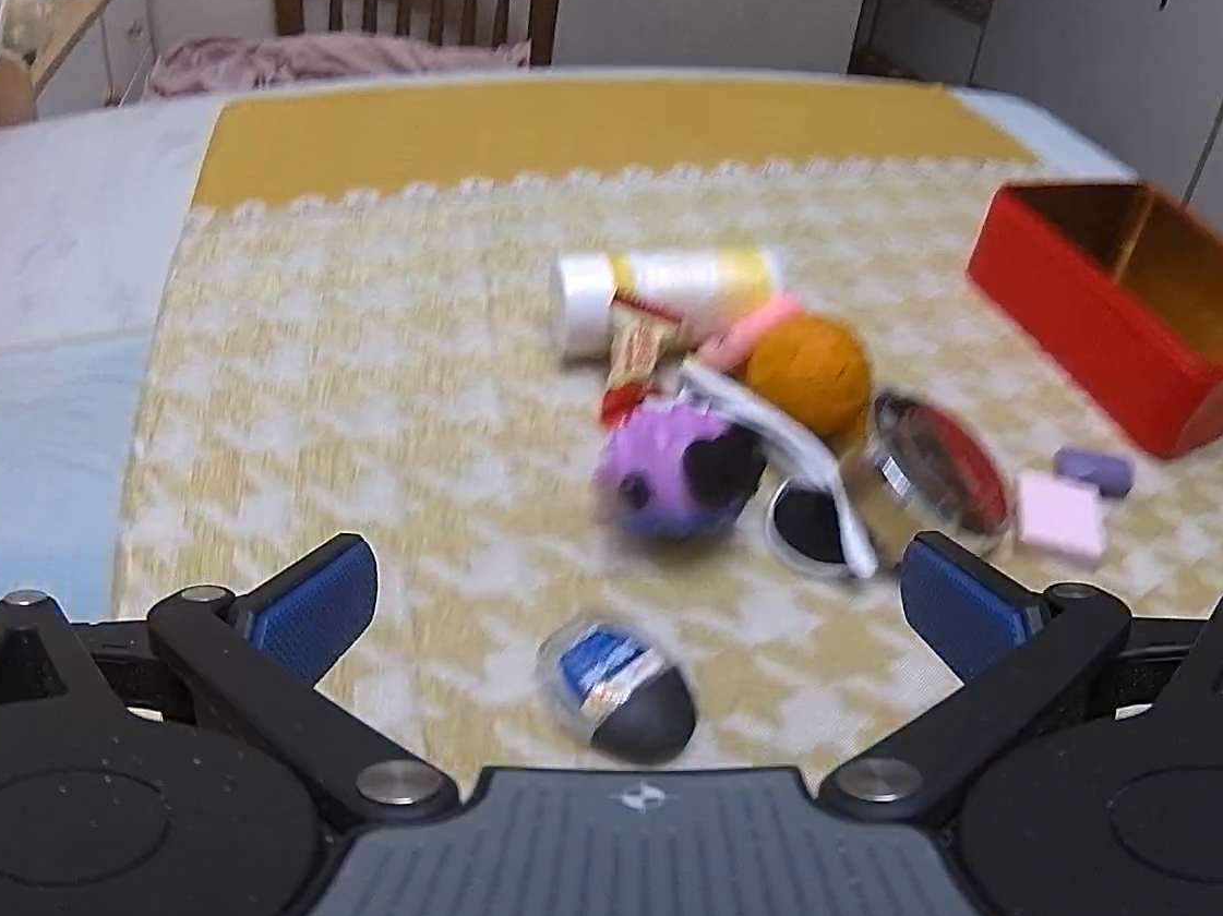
Prompt: If this photo were rotated 180 degrees, which side would the orange ball be on, right or left?
Response: left

Prompt: From the camera's view, to catch the purple toy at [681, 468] before it topples sideways into the pink square, put the support on its left or right side?
Response: right

Prompt: A sideways reach starts at the pink square and ends at the orange ball. Which image direction is that, left or right?
Response: left

